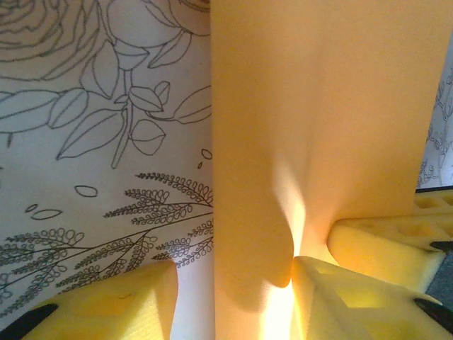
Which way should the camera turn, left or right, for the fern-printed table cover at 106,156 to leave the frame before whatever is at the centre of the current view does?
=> right
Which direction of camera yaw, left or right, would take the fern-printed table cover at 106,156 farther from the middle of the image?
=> right
